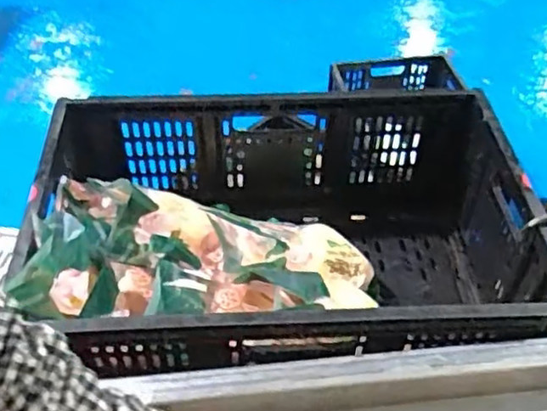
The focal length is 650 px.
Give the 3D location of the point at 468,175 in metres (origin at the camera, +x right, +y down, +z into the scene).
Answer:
(0.300, -0.044, 0.993)

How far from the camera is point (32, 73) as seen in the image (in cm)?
252.7

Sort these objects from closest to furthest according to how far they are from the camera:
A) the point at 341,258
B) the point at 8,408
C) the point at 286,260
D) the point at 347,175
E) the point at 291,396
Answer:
the point at 8,408 < the point at 291,396 < the point at 286,260 < the point at 341,258 < the point at 347,175

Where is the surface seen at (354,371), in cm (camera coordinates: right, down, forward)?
(8.0, 16.3, 62.5)

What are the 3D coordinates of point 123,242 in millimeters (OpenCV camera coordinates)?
(-182, 47, 792)

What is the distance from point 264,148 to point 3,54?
195.3 centimetres

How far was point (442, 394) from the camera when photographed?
0.644m

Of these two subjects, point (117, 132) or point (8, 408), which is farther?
point (117, 132)

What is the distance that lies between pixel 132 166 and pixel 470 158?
0.509 m

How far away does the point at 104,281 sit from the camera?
0.731 m

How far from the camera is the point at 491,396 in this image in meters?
0.657

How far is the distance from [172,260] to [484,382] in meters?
0.363

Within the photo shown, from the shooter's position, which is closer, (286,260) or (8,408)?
(8,408)

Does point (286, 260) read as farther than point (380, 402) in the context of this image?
Yes

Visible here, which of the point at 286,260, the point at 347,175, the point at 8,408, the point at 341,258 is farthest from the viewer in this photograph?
the point at 347,175

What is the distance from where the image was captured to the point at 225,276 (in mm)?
775

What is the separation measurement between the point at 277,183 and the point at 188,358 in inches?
16.09

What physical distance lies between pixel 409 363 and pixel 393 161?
17.57 inches

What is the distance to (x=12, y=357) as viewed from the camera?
1.169ft

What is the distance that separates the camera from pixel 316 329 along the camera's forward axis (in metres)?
0.646

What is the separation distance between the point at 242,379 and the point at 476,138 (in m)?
0.542

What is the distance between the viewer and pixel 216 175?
100.2 cm

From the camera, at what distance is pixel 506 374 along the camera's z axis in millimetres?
635
